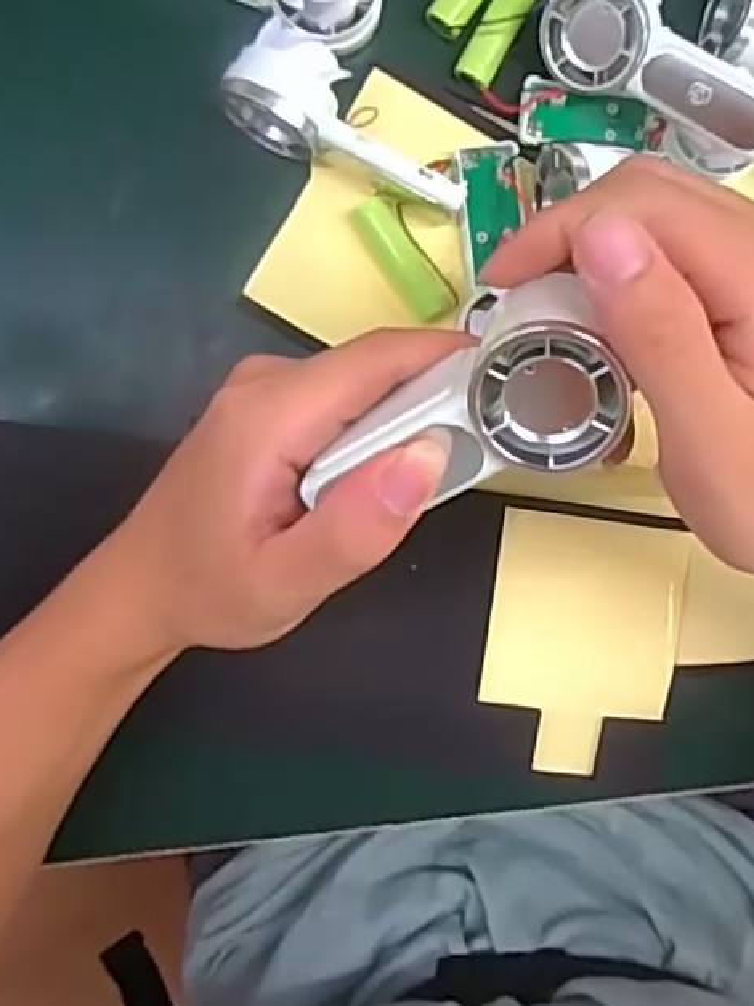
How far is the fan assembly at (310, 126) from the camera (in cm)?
34.1
